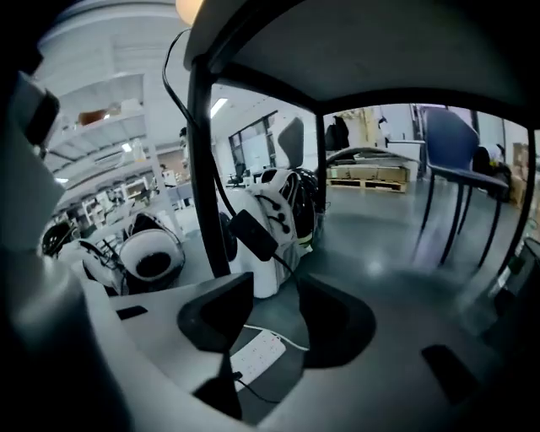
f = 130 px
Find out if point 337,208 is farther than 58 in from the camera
No.
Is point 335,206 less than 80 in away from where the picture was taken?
Yes.
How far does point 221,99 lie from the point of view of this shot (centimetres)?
Roughly 237.9 cm.
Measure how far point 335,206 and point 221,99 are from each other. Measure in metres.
Roughly 3.448 m.
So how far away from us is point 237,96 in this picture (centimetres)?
Roughly 277.3 cm.
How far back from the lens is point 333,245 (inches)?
Roughly 27.3 in.
